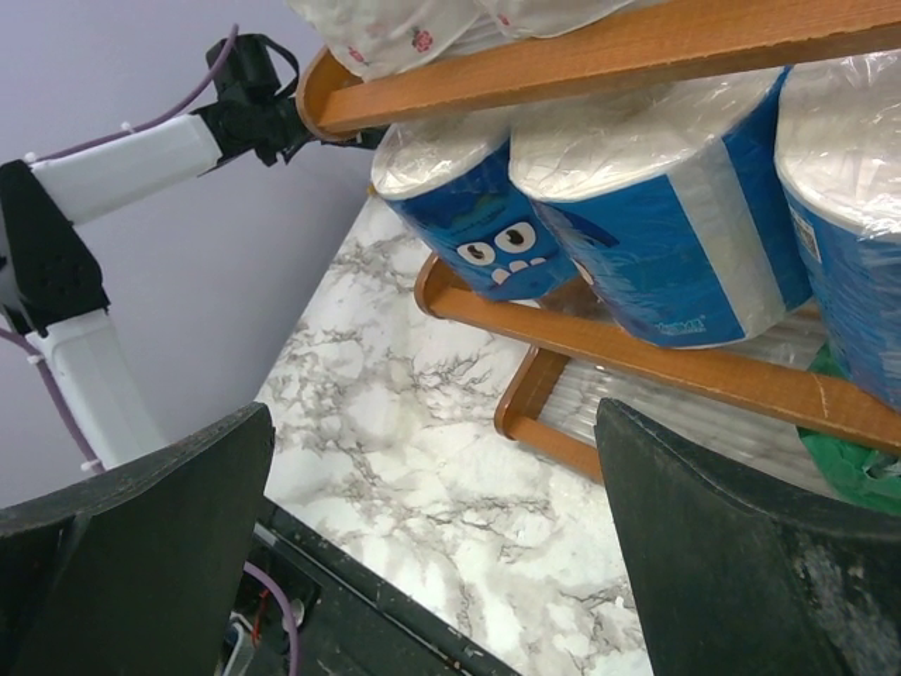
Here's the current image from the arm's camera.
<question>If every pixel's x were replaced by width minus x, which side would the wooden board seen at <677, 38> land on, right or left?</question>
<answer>Left.</answer>
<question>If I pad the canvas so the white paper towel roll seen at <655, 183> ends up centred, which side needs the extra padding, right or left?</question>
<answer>Right.</answer>
